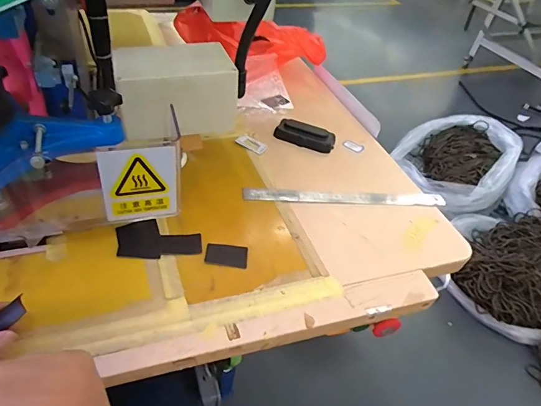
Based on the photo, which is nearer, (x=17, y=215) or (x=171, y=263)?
(x=17, y=215)

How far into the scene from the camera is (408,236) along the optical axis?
606 millimetres

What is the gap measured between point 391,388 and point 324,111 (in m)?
1.014

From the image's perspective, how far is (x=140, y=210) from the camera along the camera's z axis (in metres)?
0.457

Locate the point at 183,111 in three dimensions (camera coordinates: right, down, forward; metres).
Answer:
(-0.111, -0.117, 0.502)

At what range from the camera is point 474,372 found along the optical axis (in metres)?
1.386

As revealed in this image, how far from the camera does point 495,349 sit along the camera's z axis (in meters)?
1.410

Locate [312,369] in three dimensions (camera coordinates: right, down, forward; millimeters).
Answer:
(144, 574, 1396)

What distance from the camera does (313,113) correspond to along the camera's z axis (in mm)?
865

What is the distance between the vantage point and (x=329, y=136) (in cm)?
74.6

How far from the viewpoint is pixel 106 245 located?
1.619ft

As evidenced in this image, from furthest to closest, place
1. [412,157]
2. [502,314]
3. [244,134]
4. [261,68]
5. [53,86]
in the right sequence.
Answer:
[412,157] → [502,314] → [261,68] → [244,134] → [53,86]

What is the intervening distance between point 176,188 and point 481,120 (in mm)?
2071

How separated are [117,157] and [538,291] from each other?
145.1cm

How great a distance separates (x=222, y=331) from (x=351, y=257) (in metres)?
0.215

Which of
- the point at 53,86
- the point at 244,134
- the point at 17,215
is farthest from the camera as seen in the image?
the point at 244,134

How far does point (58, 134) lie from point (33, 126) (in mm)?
25

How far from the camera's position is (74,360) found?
0.224 meters

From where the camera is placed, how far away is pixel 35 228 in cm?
47.3

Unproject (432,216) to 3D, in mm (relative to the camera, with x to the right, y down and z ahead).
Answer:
(249, 21, 641)

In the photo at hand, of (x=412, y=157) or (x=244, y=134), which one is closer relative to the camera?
(x=244, y=134)

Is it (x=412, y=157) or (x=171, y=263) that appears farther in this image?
(x=412, y=157)

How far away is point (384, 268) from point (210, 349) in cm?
26.2
